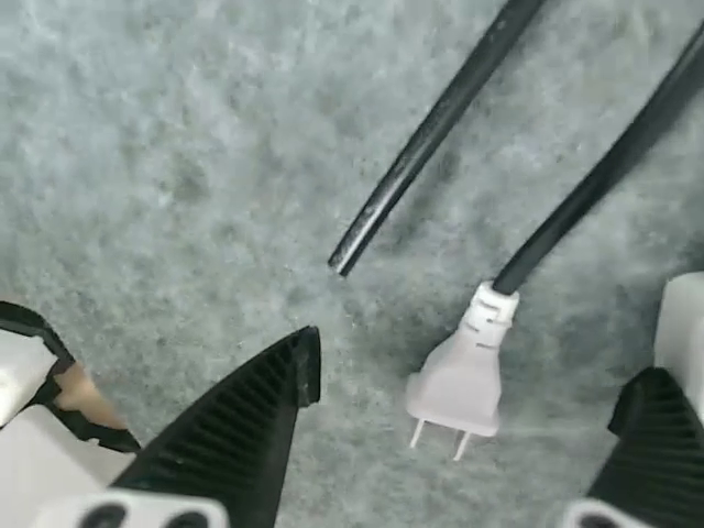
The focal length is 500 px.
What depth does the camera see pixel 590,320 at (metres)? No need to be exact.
about 0.13m
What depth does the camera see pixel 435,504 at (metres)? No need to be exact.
about 0.18m
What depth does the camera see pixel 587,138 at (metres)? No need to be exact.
about 0.10m
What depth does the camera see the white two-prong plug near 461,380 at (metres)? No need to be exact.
about 0.13m
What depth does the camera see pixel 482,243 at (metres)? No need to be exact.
about 0.12m
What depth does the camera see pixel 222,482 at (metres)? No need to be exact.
about 0.08m
